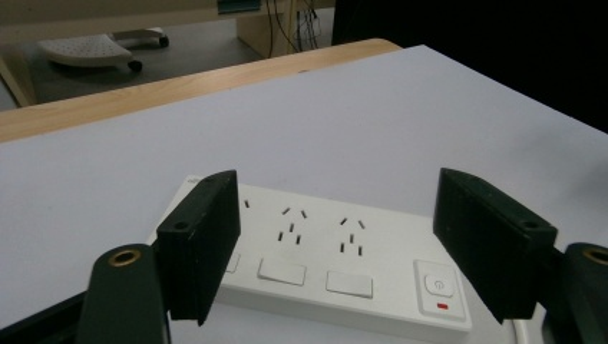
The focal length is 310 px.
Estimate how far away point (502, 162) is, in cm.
34.5
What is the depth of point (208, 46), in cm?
181.2
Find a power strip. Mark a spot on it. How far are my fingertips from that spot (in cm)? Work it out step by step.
Where the fingertips would meet: pixel (330, 192), depth ≈ 11.4 cm
Power strip: pixel (339, 263), depth ≈ 20.8 cm
Forward = object depth − fingertip depth = 20.8 − 11.4 = 9.4 cm
Right of the fingertips ≈ 1.4 cm
Down from the fingertips ≈ 5.3 cm
Distance = √(forward² + right² + down²) = √(9.4² + 1.4² + 5.3²) = 10.9 cm
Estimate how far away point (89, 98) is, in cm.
38.6
